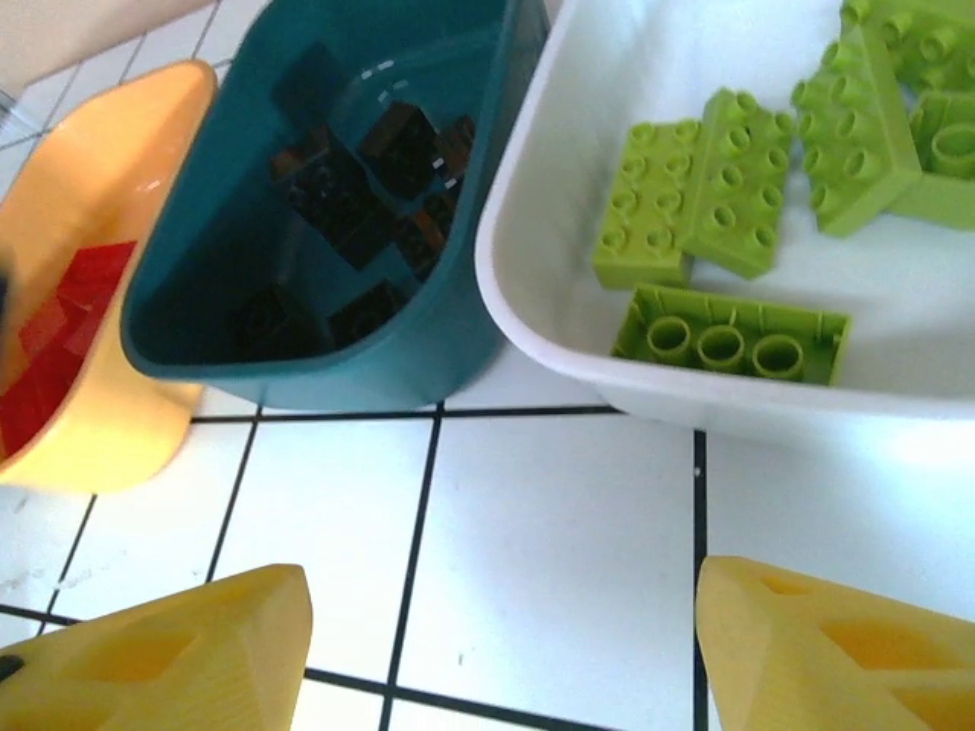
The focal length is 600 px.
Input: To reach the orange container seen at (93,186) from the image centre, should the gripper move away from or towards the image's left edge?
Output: towards
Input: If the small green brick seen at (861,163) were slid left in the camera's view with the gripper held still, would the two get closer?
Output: yes
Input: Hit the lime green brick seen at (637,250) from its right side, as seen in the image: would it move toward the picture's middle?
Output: yes
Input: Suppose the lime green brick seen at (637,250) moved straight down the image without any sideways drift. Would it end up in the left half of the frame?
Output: no
